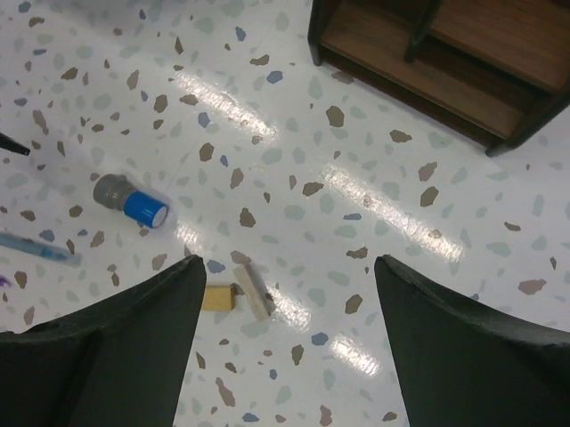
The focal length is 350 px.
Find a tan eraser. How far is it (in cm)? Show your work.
Pixel: (218, 297)
Opposite edges: (218, 286), (218, 311)
Size in the image = 311 - 286 = 25 px
Real size ≈ 2.3 cm
Distance = focal length * real size / size in the image = 350 * 2.3 / 25 = 32.2 cm
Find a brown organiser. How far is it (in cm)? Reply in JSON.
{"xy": [450, 60], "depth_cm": 27.0}
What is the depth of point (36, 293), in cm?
37.2
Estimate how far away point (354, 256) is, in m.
0.324
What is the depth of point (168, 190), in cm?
35.2
